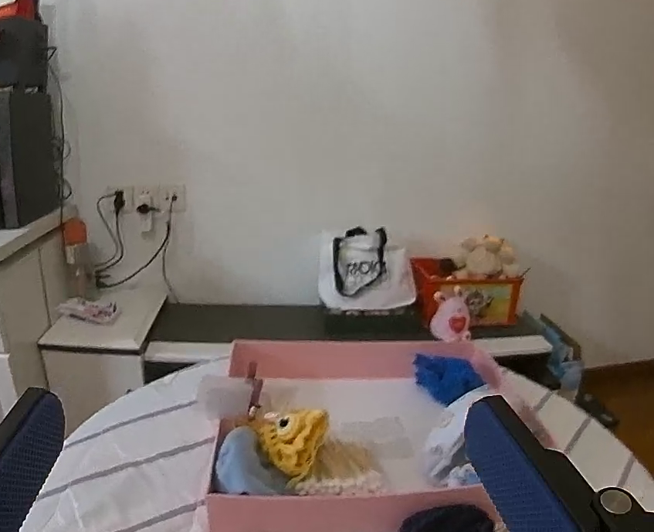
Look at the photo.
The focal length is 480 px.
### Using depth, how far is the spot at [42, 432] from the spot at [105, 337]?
1.45 m

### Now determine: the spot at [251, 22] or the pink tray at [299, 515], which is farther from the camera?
the spot at [251, 22]

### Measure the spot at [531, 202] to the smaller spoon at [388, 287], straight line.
I can't tell, because I don't see any smaller spoon.

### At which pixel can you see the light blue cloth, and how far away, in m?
[242, 465], 0.37 m

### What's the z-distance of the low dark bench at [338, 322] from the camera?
1.66 m

